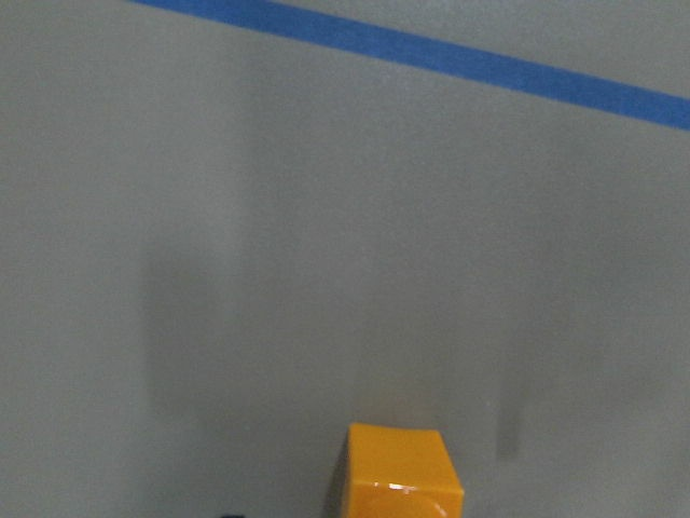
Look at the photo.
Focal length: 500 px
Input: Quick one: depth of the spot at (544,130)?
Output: 16.3 cm.
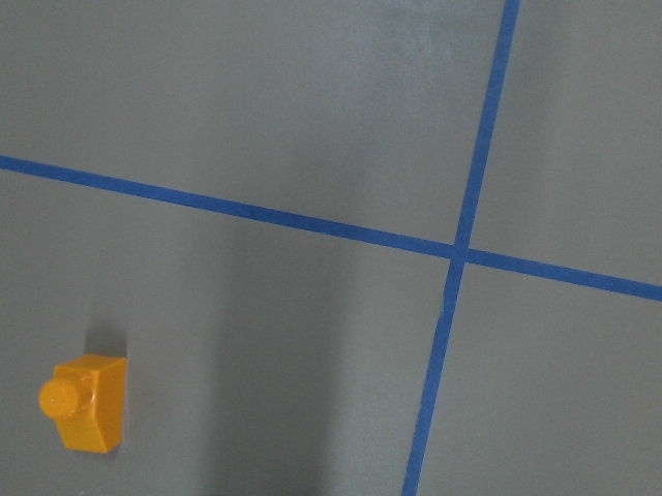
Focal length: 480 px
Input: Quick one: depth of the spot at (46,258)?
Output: 35.4 cm.
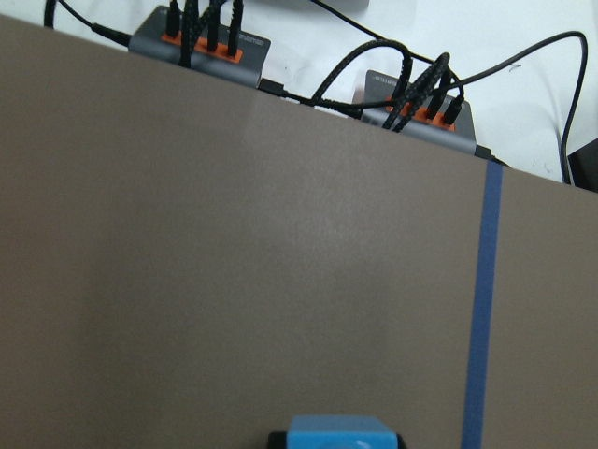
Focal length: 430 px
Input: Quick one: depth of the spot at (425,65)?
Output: 39.9 cm.
